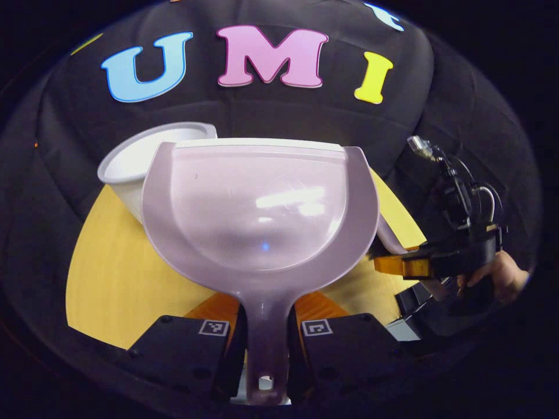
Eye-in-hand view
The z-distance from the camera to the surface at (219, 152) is 150 millimeters.
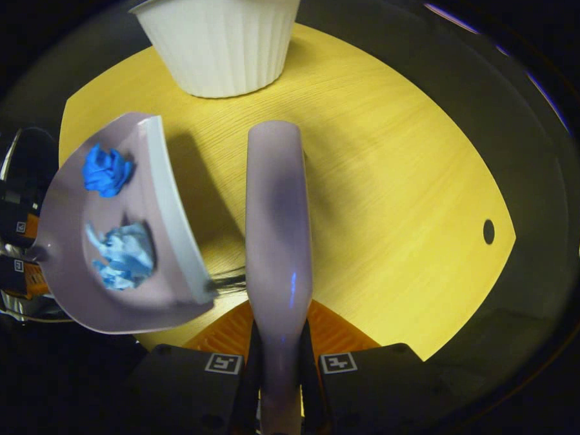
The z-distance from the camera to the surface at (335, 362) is 63 millimeters.
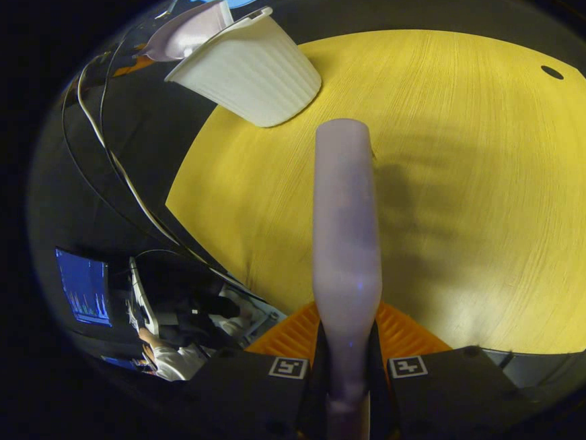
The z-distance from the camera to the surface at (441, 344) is 68 millimeters.
